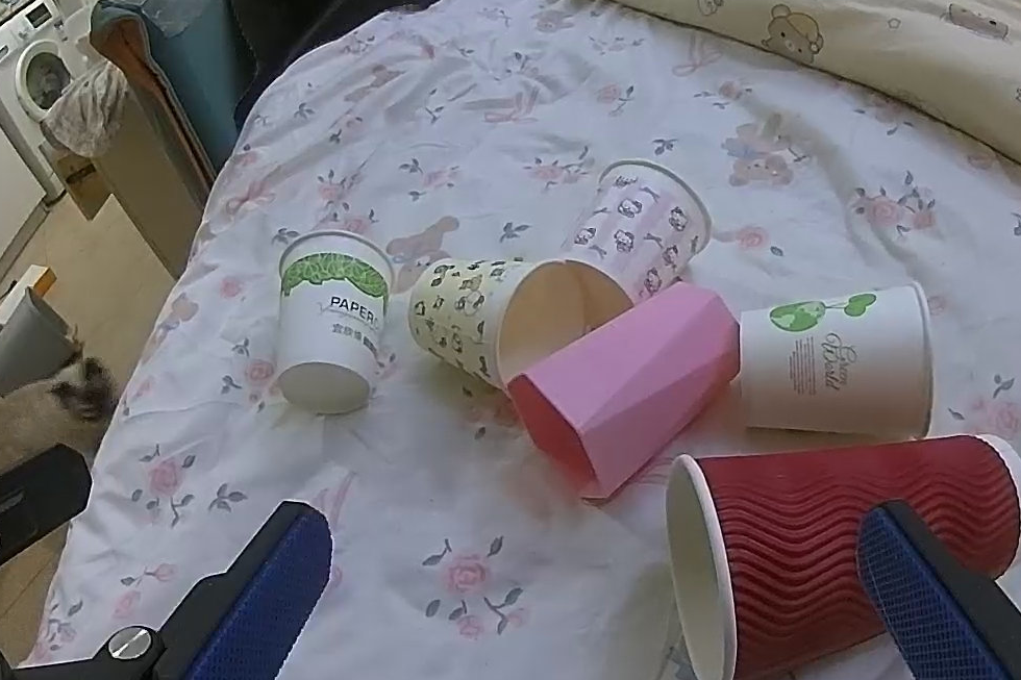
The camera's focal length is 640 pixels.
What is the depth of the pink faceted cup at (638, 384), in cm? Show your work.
Real span ≈ 5.7 cm
Endpoints: (599, 327), (675, 437)
Apparent span = sqrt((675 - 599)^2 + (437 - 327)^2) = 134 px
Depth = focal length * real span / apparent span = 640 * 5.7 / 134 = 27.2 cm
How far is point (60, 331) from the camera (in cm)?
117.3
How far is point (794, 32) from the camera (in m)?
0.47
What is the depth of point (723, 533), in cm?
17.7
